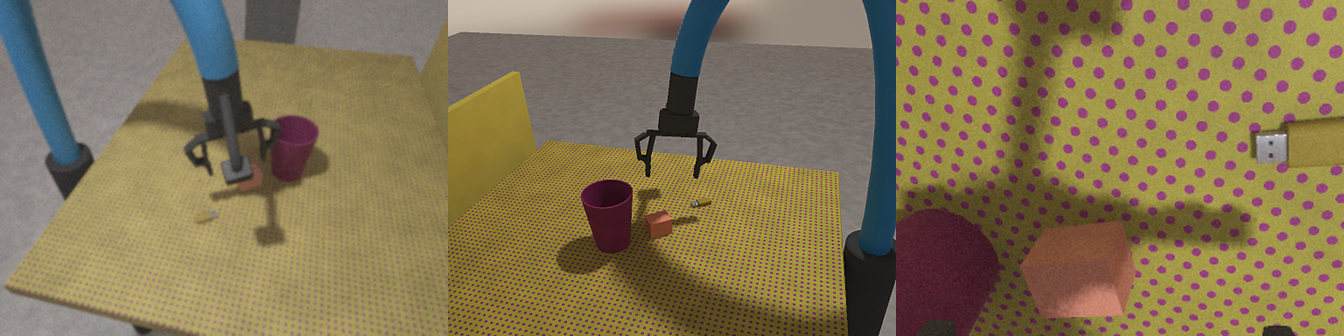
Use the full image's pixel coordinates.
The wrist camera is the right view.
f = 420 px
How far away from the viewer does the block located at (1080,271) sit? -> approximately 183mm
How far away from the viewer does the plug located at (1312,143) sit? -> approximately 159mm
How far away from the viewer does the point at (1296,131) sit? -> approximately 159mm
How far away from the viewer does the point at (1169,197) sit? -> approximately 194mm
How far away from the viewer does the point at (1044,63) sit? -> approximately 181mm
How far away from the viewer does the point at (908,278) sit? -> approximately 178mm
